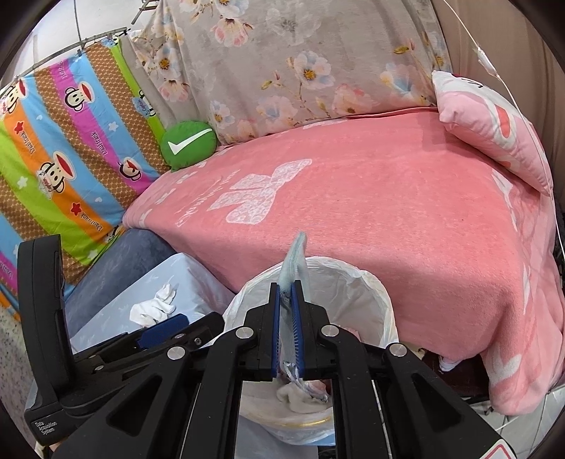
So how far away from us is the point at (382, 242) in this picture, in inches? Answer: Approximately 11.1 in
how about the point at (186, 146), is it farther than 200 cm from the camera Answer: No
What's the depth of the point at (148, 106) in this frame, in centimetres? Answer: Approximately 95.3 cm
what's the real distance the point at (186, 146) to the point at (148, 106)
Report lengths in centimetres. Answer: Approximately 39.4 cm
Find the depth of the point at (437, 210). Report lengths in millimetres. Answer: Approximately 276 mm
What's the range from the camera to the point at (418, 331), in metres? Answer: Approximately 0.295 m
